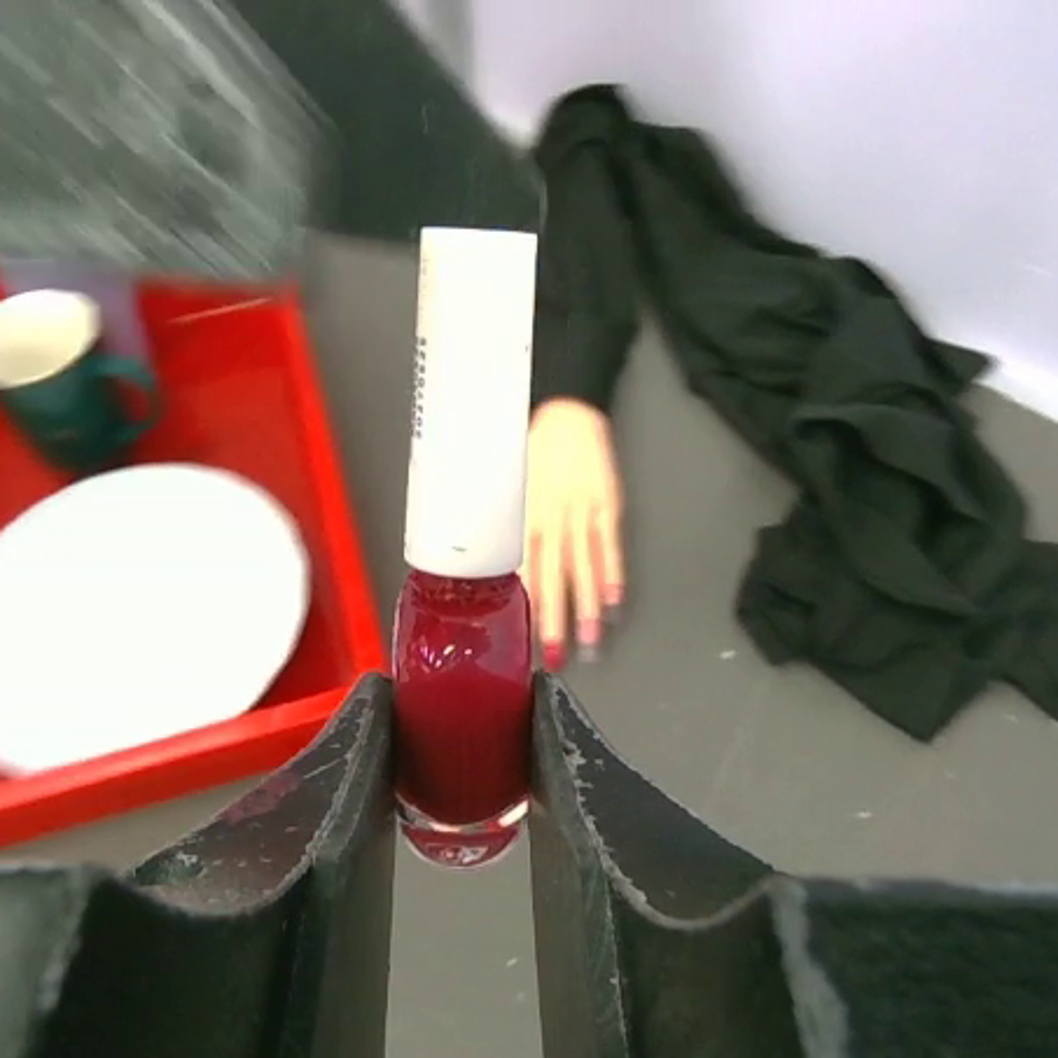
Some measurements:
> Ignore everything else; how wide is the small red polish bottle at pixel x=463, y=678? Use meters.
About 0.016 m, judging by the image.
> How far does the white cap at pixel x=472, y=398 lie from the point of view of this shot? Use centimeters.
The white cap at pixel x=472, y=398 sits about 11.3 cm away.
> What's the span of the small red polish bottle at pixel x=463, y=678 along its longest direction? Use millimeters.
close to 86 mm
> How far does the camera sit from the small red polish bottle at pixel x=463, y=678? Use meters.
I'd say 0.117 m.
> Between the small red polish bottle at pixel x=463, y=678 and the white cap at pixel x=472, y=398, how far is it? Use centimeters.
I'd say 3.5 cm.
